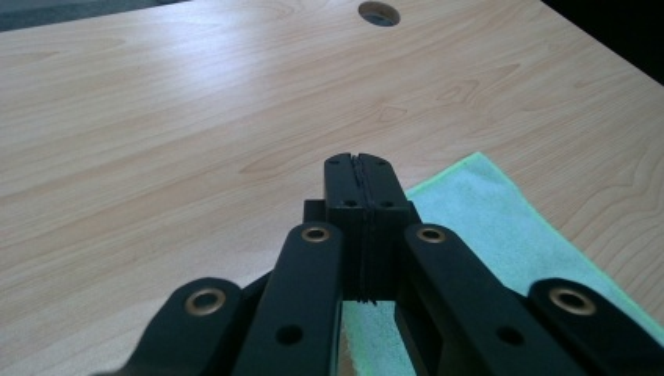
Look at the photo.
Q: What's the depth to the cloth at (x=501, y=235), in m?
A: 0.248 metres
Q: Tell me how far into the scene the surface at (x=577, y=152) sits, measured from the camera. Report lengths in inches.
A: 12.2 inches
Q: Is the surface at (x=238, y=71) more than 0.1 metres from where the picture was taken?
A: yes
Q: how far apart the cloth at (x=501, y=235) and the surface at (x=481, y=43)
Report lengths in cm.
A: 24.5 centimetres
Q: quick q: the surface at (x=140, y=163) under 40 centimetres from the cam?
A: yes
